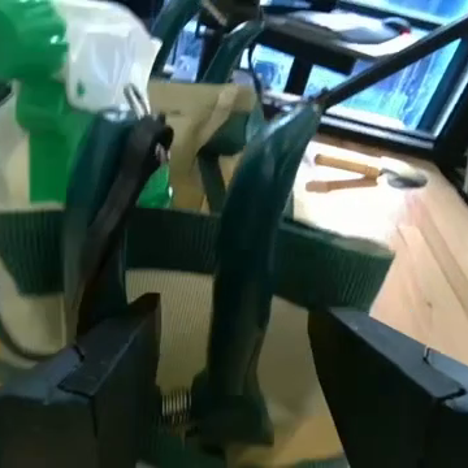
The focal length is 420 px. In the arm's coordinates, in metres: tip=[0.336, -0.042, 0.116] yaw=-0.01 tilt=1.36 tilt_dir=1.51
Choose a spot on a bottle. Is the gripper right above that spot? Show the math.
Bottle: at (42, 111)
Spot straight below the gripper: (234, 311)
Gap right in the image ≈ -0.054 m
Gap up in the image ≈ 0.011 m
Image right, in the arm's axes = (cos(yaw), sin(yaw)) = (cos(-0.01), sin(-0.01)) = (1.000, -0.010)
Image up, in the arm's axes = (-sin(yaw), cos(yaw)) = (0.010, 1.000)
Move = gap right * image right + gap up * image up = -0.054 * (1.000, -0.010) + 0.011 * (0.010, 1.000) = (-0.054, 0.012) m
Goal = tip + move = (0.336, -0.042) + (-0.054, 0.012) = (0.282, -0.030) m
Distance to move = sqrt((-0.054)^2 + 0.012^2) = 0.055 m
Lined up (within 0.02 m)? 0.055 >= 0.02, so no
